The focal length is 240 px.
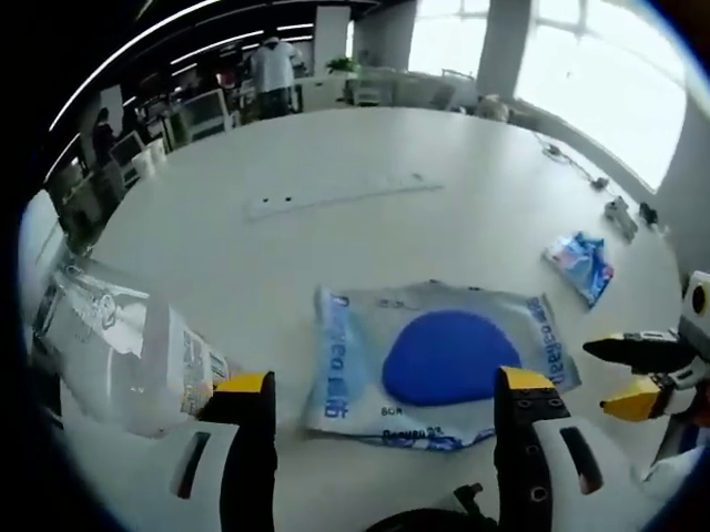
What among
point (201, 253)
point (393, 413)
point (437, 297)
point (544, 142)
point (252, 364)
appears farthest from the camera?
point (544, 142)

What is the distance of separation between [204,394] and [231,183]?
14.66 inches

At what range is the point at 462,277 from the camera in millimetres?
224

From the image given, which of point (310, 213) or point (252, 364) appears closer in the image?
point (252, 364)

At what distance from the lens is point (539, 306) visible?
7.36 inches

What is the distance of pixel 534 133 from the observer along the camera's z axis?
93.7 cm

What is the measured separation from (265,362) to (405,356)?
0.106m

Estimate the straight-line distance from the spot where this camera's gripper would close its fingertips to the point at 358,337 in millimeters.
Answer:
42

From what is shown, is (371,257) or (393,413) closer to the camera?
(393,413)

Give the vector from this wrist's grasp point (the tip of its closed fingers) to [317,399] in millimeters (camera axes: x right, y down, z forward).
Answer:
(-35, 27, 4)

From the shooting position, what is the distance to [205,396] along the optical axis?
0.207 feet

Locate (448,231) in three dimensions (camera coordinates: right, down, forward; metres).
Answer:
(0.084, -0.051, 0.268)

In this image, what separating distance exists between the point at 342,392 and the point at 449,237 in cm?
20.1

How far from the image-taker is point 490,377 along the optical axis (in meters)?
0.150

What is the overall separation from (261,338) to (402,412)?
0.121 meters

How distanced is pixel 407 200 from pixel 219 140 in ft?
2.043

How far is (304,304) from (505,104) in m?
2.161

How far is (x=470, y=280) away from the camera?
222 mm

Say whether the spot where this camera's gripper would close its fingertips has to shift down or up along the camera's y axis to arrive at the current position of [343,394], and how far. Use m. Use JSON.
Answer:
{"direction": "down", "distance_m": 0.027}

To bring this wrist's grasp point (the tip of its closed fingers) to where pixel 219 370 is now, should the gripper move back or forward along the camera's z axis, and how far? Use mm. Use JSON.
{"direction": "back", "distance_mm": 42}

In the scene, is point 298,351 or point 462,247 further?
point 462,247

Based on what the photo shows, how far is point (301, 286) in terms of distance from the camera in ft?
0.670

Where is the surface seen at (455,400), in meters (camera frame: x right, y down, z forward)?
(0.054, 0.089, 0.142)

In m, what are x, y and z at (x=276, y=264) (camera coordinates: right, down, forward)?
(-0.100, -0.010, 0.218)

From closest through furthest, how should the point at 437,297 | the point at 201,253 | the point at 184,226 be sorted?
1. the point at 437,297
2. the point at 201,253
3. the point at 184,226

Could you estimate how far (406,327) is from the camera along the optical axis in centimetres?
17.1

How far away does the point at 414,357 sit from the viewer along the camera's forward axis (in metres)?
0.157
